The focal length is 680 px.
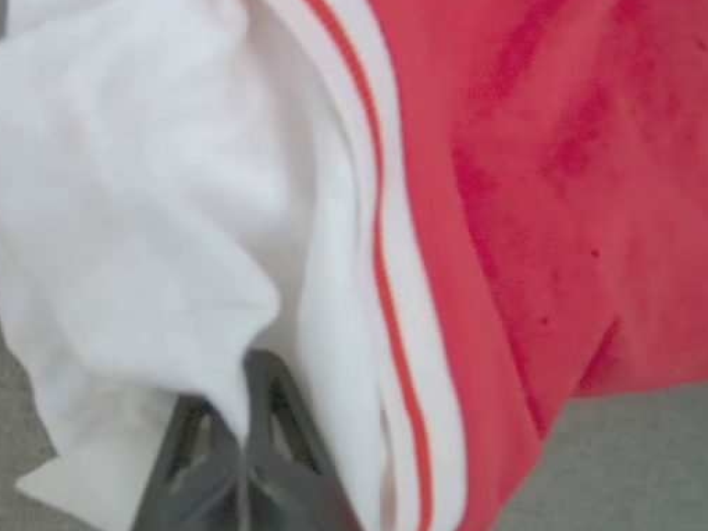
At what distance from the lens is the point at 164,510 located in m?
0.068

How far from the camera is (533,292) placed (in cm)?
14.3

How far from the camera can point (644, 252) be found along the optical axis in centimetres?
15.8

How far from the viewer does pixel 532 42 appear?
14.7cm

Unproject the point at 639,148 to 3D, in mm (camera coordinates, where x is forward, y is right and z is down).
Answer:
(161, 62, -26)

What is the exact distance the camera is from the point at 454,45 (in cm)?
13.6

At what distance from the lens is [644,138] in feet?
0.533

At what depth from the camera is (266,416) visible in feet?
0.274

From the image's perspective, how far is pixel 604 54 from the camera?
0.160 meters

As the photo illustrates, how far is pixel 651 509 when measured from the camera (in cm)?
20.4

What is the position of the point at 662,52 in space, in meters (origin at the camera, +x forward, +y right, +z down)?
(0.169, 0.070, -0.049)

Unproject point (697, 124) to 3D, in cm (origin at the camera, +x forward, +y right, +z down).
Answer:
(17.0, 7.8, -3.3)
